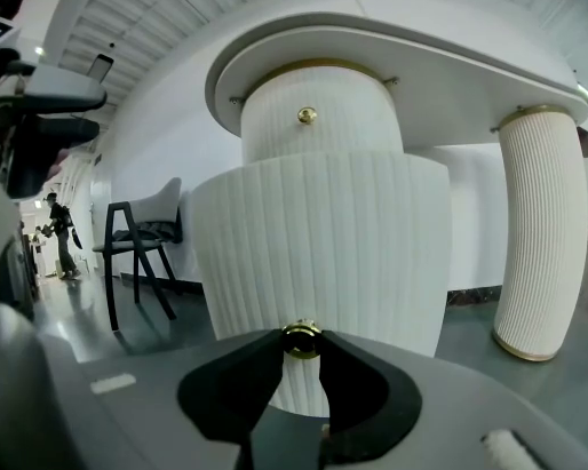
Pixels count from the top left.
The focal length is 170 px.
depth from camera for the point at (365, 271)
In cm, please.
Seen from the camera, the point at (365, 271) lies at a depth of 10.6 cm.
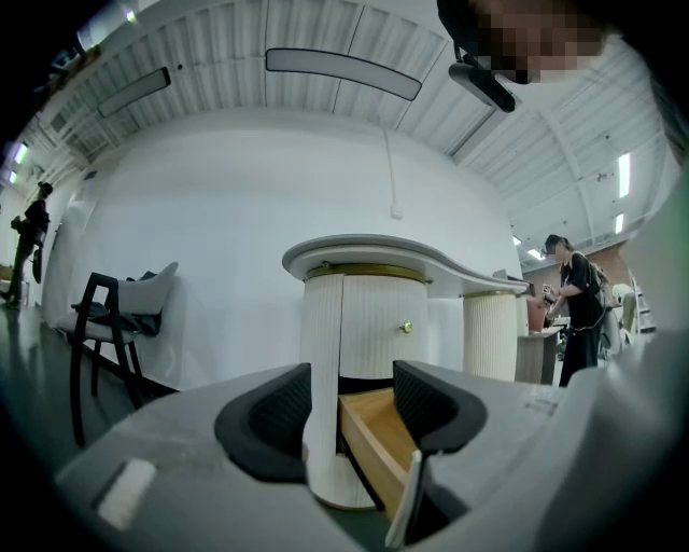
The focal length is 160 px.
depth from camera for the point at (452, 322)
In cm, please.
Seen from the camera, the point at (452, 322) lies at a depth of 104.6 cm.
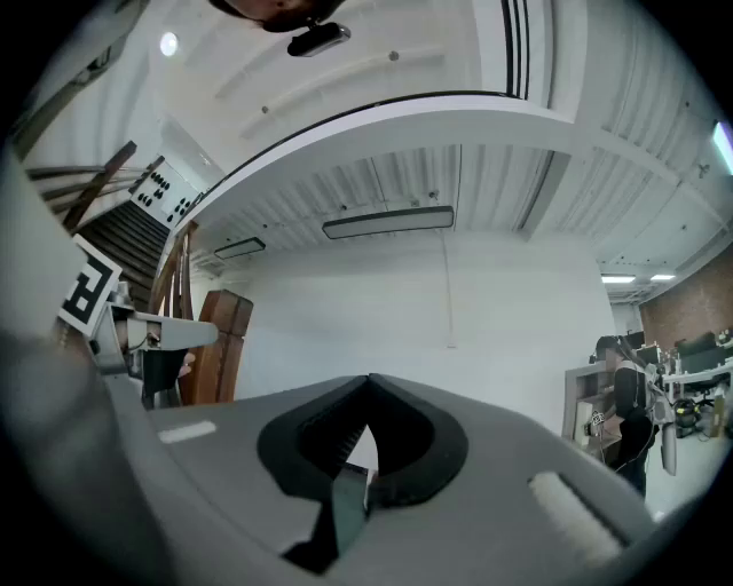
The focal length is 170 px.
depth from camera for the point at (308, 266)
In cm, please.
Seen from the camera, the point at (308, 266) lies at a depth of 219.6 cm.
